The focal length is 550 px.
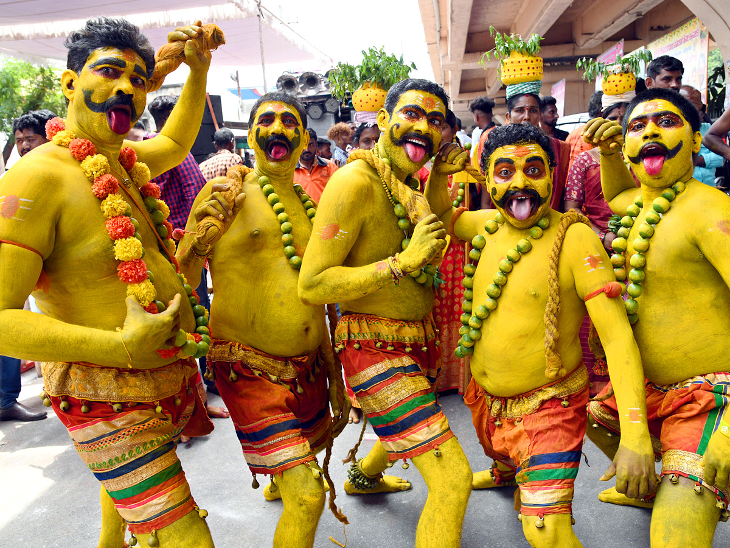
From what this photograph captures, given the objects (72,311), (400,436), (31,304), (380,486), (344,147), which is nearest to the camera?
(72,311)

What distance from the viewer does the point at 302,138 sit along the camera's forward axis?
2.53 meters

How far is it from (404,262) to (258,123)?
3.22 ft

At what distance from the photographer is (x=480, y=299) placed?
7.66 ft

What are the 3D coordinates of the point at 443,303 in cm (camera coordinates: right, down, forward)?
(56, 21, 392)

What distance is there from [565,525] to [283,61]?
1168 centimetres

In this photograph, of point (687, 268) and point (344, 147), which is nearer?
point (687, 268)

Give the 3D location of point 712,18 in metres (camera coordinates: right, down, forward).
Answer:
(3.02, -2.22, 4.75)

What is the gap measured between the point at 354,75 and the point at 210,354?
70.1 inches

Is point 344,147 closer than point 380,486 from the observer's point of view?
No

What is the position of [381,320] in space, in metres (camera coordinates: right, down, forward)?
(0.07, 0.20, 2.34)

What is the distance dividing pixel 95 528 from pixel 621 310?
2.87 metres

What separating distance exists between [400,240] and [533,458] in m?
1.03

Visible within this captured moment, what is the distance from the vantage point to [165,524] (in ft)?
6.15

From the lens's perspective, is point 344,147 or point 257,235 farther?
point 344,147

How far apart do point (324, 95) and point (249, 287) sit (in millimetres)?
10162

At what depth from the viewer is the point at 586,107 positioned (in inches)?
497

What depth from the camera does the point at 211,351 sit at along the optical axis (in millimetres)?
2436

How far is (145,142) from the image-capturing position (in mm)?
2443

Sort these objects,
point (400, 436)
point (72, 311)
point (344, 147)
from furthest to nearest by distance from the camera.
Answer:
point (344, 147) > point (400, 436) > point (72, 311)

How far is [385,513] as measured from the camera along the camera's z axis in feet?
9.73

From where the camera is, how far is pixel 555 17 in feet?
25.3

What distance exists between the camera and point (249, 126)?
8.45 feet
